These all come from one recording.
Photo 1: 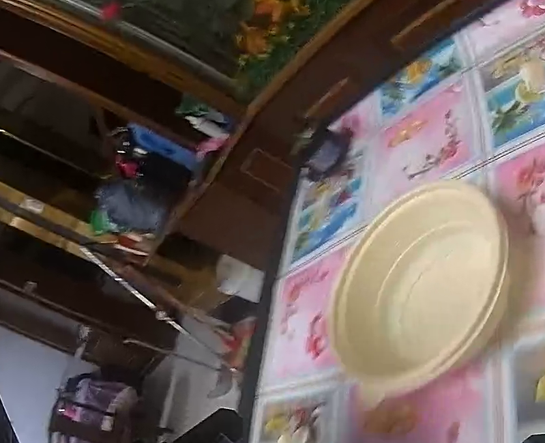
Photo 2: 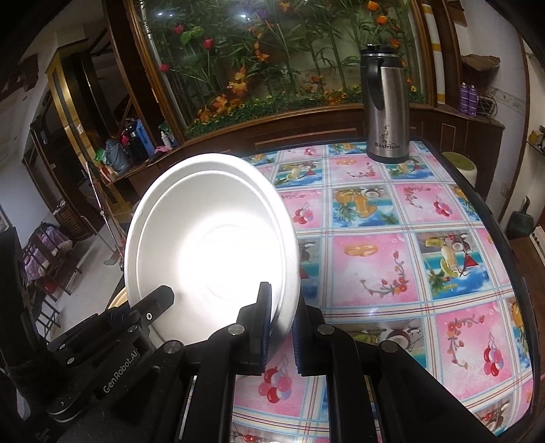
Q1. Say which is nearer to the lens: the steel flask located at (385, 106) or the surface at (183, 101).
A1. steel flask located at (385, 106)

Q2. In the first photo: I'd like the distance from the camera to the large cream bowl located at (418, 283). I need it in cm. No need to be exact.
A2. 30

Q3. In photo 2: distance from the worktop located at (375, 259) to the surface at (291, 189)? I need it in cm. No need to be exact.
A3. 26

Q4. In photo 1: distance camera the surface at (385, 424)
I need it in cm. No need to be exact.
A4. 26

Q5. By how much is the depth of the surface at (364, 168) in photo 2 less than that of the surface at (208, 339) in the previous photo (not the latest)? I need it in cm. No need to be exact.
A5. 184

